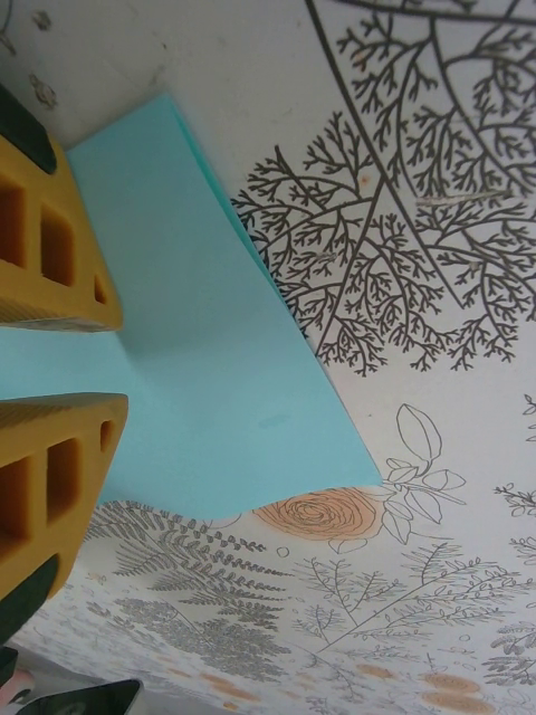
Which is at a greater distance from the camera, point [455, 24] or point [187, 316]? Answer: point [187, 316]
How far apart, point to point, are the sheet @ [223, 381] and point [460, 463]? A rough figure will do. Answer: 2in
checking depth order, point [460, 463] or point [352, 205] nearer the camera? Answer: point [352, 205]
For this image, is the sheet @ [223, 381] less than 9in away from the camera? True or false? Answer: true
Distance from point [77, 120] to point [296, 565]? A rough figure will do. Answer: 6in
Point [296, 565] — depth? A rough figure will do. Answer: 6in
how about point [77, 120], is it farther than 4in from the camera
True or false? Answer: false
